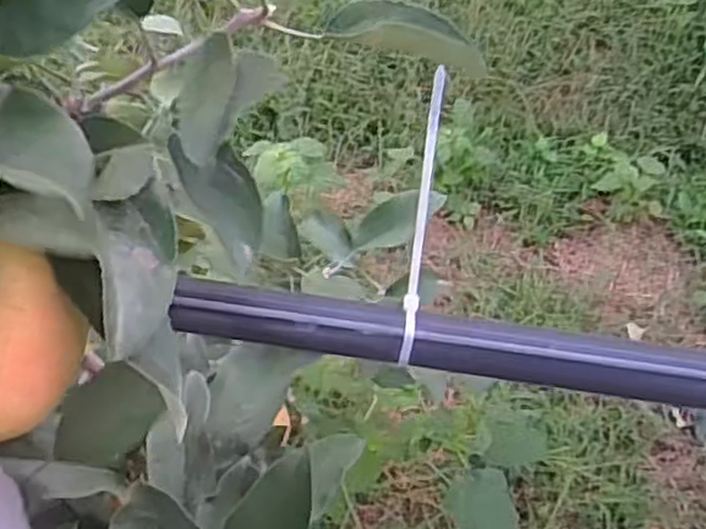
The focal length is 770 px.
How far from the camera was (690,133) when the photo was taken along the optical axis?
155.9 cm

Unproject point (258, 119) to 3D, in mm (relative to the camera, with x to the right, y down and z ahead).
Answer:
(-196, -304, 1610)

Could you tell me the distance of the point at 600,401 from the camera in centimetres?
119.0

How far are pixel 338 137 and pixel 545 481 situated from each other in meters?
0.866

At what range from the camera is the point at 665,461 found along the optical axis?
1188 millimetres

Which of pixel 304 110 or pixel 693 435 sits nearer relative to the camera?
pixel 693 435

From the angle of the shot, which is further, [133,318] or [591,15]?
[591,15]

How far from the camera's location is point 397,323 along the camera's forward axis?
32.3 cm

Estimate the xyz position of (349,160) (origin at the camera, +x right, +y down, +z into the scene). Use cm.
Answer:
(-0.8, -22.4, 165.1)

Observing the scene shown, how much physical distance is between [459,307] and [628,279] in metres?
0.333

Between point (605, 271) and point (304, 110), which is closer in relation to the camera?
point (605, 271)

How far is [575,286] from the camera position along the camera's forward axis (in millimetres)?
1368

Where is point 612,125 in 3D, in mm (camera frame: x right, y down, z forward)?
(542, -292, 1578)

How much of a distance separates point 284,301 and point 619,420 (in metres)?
0.983

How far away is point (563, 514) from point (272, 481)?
31.51 inches

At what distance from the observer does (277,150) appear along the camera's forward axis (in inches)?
50.92

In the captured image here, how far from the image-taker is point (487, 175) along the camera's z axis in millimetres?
1500

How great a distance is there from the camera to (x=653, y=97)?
1595 mm

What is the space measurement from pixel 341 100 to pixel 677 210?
72.4 centimetres

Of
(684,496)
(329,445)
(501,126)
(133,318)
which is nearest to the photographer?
(133,318)

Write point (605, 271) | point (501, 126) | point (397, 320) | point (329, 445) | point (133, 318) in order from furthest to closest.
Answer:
point (501, 126)
point (605, 271)
point (329, 445)
point (397, 320)
point (133, 318)

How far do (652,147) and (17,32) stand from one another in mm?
1477

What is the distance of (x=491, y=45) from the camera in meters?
1.644
